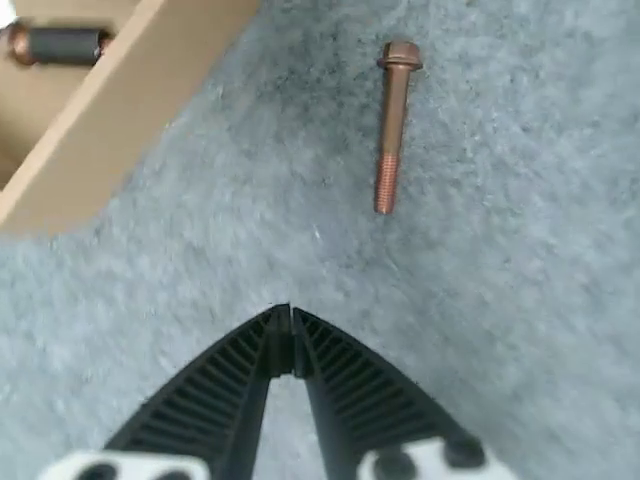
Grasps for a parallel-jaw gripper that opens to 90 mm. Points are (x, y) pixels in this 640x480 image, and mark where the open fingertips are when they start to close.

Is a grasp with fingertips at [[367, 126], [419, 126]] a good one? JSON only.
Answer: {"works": true}

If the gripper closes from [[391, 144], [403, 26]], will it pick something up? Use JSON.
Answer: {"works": false, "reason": "finger_hits_object"}

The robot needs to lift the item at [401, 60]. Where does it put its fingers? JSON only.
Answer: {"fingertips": [[358, 132], [428, 132]]}

